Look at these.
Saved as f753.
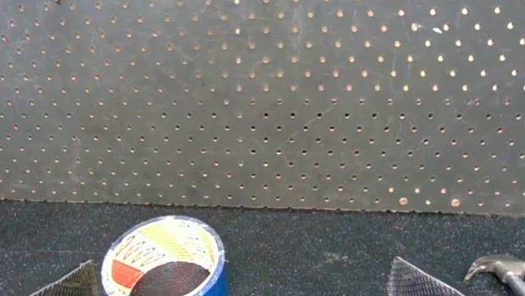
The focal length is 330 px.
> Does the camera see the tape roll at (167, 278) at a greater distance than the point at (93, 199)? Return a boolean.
false
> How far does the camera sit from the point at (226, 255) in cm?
about 30.0 centimetres
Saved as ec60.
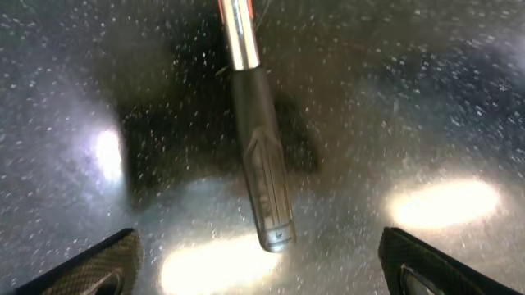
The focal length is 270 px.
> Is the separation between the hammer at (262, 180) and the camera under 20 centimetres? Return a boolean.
true
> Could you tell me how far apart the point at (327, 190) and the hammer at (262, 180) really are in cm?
about 4.2 centimetres
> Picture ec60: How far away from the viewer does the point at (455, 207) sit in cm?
about 14.1 centimetres
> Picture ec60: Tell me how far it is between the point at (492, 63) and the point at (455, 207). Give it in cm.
about 7.3 centimetres
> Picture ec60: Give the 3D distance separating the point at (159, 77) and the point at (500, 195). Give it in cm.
about 18.0 centimetres
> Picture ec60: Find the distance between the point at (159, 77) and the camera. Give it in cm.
about 9.8 centimetres
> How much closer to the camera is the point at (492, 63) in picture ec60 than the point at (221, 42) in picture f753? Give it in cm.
18.3 centimetres
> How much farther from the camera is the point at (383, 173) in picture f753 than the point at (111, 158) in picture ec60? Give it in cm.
22.9 centimetres
